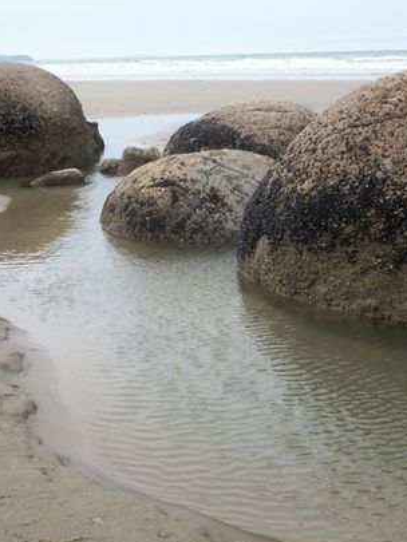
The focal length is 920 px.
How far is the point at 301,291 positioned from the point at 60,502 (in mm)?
3243

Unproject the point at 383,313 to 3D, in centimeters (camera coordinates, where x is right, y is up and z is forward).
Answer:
(115, -27, 591)

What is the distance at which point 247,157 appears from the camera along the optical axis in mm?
9285

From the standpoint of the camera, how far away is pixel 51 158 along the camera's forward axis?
45.4ft

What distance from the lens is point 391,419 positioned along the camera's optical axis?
172 inches

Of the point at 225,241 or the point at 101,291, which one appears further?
the point at 225,241

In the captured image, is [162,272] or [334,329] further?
[162,272]

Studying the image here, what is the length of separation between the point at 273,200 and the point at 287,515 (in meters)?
3.55

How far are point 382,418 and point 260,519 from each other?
1109 millimetres

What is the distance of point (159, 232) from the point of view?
856cm

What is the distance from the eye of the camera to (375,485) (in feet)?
12.2

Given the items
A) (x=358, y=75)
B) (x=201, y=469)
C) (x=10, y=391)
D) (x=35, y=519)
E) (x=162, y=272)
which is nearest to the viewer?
(x=35, y=519)

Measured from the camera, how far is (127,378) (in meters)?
4.92

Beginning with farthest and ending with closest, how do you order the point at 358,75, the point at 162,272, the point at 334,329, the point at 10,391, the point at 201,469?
1. the point at 358,75
2. the point at 162,272
3. the point at 334,329
4. the point at 10,391
5. the point at 201,469

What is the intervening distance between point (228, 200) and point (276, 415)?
441 cm

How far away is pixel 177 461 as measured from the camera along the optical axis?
13.1ft

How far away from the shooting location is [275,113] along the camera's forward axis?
11730 mm

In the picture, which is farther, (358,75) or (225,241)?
(358,75)

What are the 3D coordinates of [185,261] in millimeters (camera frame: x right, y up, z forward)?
(-152, 79, 7792)

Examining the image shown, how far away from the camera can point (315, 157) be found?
6.45m

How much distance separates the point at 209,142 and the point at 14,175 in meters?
3.44

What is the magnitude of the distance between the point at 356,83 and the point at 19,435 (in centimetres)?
3262

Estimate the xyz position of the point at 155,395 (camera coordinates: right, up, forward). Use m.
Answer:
(-0.24, -0.63, 4.68)
